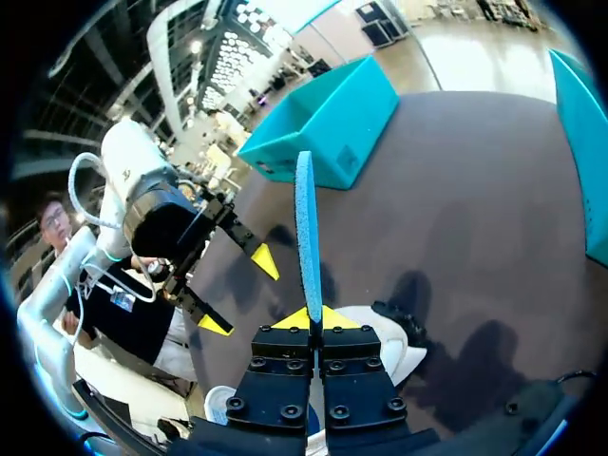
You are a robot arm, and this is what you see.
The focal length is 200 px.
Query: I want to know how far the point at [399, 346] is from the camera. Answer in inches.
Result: 5.2 in from the camera.
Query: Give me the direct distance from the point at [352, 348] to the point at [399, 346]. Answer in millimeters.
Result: It comes to 90 mm.
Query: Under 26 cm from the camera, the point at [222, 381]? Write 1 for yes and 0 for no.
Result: 0
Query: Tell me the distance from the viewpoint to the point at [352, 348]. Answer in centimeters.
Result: That's 7.1 cm.
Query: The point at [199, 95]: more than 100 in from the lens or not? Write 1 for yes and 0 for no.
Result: 1
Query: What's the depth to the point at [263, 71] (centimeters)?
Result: 450.1 cm or so.
